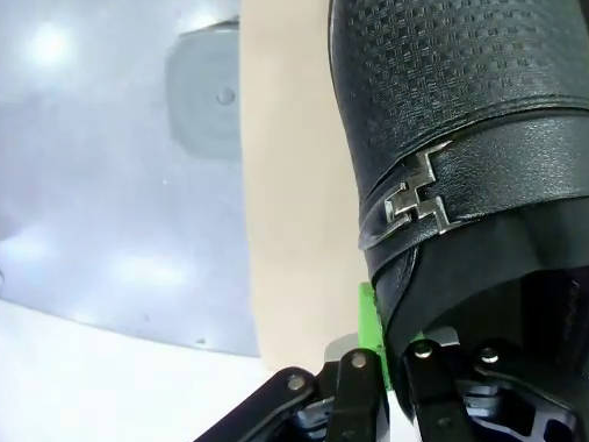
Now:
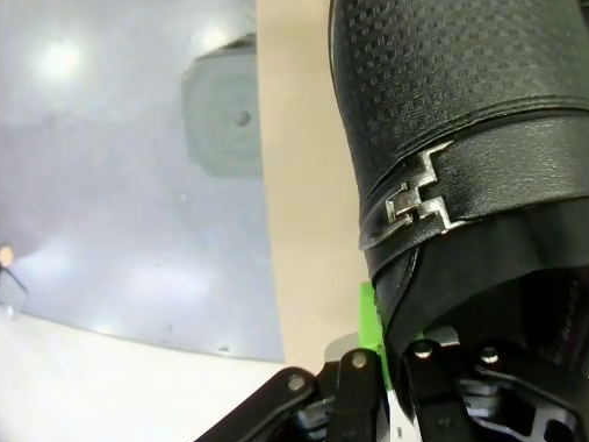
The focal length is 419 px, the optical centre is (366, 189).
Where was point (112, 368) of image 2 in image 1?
[86, 357]
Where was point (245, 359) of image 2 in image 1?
[222, 353]
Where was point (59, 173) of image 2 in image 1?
[39, 155]
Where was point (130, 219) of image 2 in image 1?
[108, 203]
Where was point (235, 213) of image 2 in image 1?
[215, 200]
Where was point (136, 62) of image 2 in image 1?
[121, 41]
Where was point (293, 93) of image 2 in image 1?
[279, 43]
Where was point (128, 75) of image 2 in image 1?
[112, 54]
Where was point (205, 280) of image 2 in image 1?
[182, 269]
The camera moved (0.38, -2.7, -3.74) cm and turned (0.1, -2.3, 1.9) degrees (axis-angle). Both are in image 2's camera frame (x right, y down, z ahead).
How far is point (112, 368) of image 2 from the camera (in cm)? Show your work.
Match in image 1: (86, 357)
Lens distortion: too large to triangulate
Depth ≈ 149.8 cm
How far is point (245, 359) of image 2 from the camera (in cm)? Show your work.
Match in image 1: (222, 353)
Lens distortion: too large to triangulate
Depth ≈ 155.5 cm
